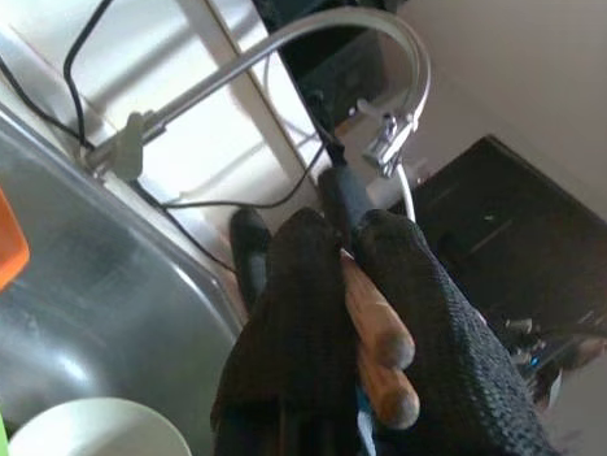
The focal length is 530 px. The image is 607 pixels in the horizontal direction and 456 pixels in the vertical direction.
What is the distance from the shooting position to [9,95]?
0.45 m

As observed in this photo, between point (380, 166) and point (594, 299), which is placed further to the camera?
point (594, 299)

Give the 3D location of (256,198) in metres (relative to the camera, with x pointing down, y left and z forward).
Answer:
(-0.045, 0.072, 0.786)

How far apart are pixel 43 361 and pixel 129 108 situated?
0.28 m

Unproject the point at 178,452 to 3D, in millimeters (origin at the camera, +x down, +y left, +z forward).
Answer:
(216, 121, 511)

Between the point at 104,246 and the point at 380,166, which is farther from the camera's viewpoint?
the point at 104,246

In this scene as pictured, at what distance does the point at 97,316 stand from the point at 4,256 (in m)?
0.43

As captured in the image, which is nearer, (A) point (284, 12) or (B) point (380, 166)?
(B) point (380, 166)

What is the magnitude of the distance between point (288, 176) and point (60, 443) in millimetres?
447

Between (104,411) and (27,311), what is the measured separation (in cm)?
12.7

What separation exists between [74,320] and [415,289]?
1.876 feet

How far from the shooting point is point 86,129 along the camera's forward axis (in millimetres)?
531

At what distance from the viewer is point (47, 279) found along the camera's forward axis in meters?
0.52

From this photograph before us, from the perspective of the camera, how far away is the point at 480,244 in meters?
0.67

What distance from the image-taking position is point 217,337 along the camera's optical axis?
638 millimetres

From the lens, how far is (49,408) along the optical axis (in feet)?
1.74

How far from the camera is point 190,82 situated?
58.3cm

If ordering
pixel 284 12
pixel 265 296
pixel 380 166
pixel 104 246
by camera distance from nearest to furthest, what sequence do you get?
pixel 265 296 → pixel 380 166 → pixel 104 246 → pixel 284 12

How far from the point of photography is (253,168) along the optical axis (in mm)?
742

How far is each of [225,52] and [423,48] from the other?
234 millimetres

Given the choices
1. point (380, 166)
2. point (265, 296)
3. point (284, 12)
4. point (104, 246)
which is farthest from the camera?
point (284, 12)

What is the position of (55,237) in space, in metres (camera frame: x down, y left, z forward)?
(0.009, 0.235, 0.491)

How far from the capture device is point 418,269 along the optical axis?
0.07 meters
